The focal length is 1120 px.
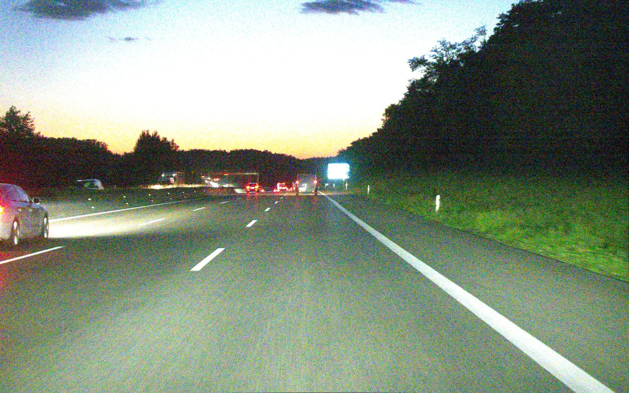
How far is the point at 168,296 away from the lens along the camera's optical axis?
1454cm

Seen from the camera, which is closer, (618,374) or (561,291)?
(618,374)

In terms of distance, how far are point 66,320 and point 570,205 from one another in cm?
2929

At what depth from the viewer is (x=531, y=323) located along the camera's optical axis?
1219cm

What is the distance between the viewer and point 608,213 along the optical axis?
33094 mm

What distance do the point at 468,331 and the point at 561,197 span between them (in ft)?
102

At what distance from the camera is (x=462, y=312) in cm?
1322

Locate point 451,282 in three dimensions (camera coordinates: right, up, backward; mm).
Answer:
(2135, -1367, -17260)

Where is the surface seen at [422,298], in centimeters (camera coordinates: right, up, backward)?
(144, -137, -1467)

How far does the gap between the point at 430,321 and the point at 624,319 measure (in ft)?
7.71

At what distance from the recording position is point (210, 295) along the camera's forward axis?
1467 centimetres

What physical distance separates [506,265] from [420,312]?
26.7 ft

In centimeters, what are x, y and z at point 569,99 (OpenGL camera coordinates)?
(1321, 477, -5776)

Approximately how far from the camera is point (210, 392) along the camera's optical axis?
26.5ft

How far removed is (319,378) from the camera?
875 cm

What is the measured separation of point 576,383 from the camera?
8.72 meters

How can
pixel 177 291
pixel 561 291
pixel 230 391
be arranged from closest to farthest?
pixel 230 391, pixel 177 291, pixel 561 291

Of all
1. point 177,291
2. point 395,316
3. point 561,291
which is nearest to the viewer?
point 395,316

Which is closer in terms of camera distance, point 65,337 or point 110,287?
point 65,337

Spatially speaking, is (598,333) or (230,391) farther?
(598,333)

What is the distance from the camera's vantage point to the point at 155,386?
27.0 feet

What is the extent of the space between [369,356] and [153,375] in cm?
205

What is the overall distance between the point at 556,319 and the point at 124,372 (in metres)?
5.83
